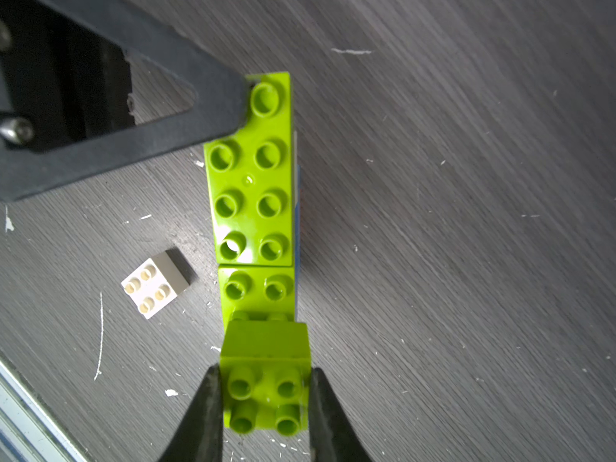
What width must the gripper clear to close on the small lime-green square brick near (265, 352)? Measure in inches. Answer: 1 in
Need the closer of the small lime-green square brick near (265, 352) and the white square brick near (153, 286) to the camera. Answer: The small lime-green square brick
